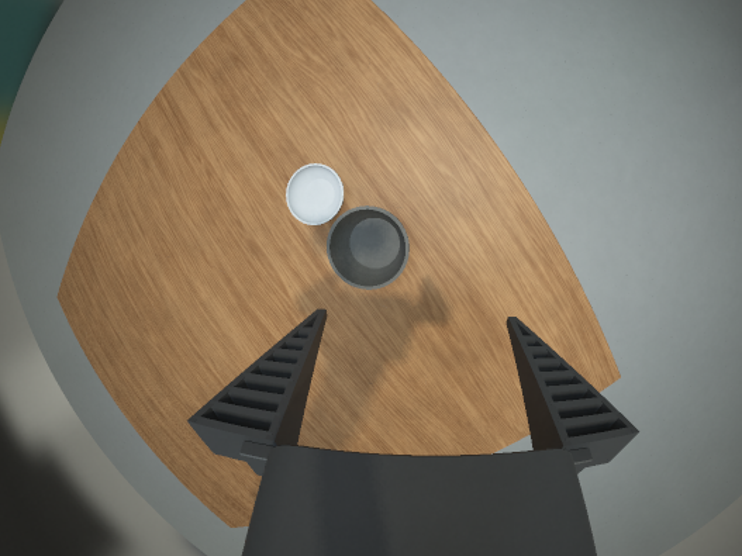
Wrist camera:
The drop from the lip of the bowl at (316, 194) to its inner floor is 0.9 in.
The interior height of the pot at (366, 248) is 2.0 in.
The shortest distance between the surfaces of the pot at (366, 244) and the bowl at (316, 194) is 0.6 in.
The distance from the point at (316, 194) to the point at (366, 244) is 4.1 in.
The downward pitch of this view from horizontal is 72°.
